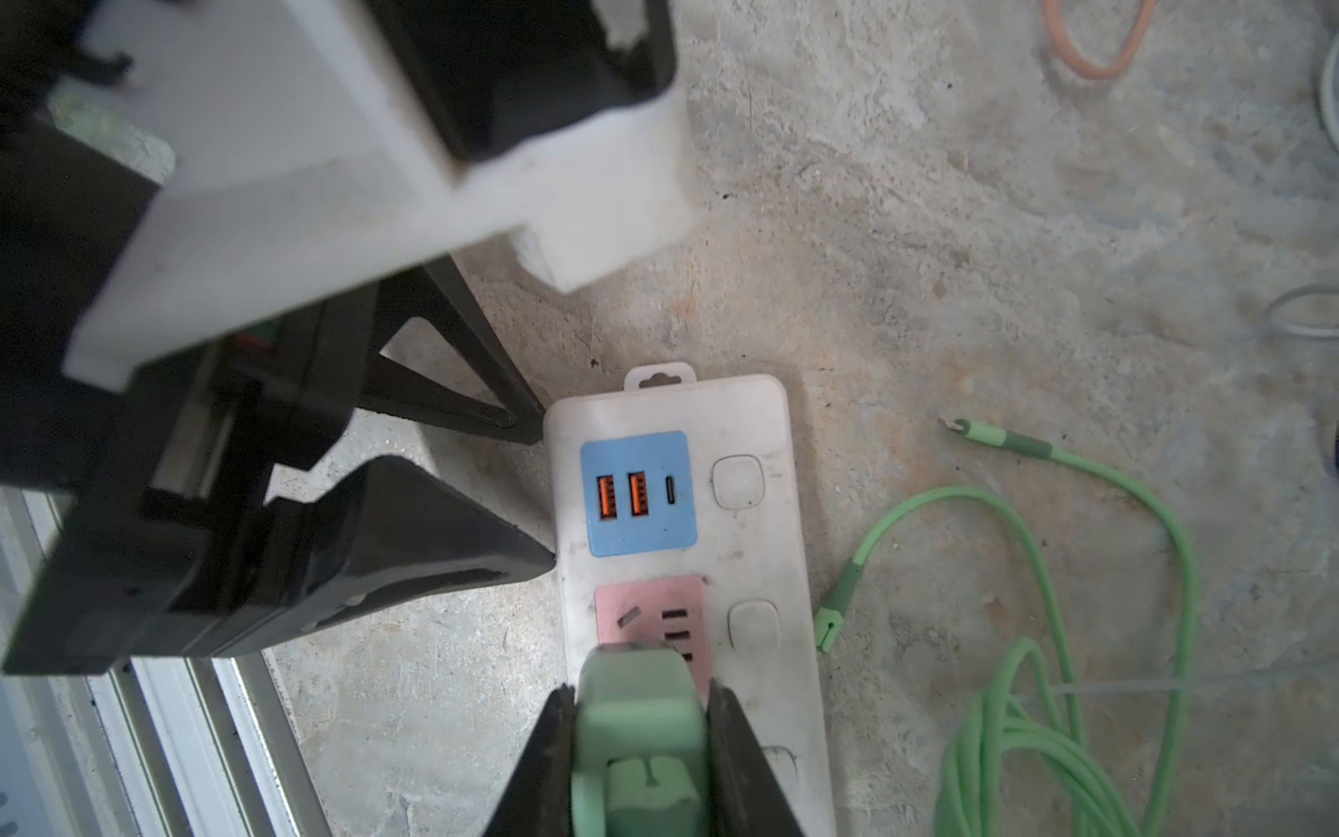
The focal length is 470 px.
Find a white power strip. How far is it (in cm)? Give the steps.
Location: (676, 501)
Edges: (563, 620), (808, 593)
Size in pixels = √((808 − 563)² + (620 − 593)²) = 246 px
True size ≈ 7.6 cm
Depth = focal length × true size ÷ size in pixels = 470 × 7.6 ÷ 246 = 14.5 cm
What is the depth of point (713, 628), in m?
0.144
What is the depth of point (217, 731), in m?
0.181
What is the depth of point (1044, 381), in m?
0.171
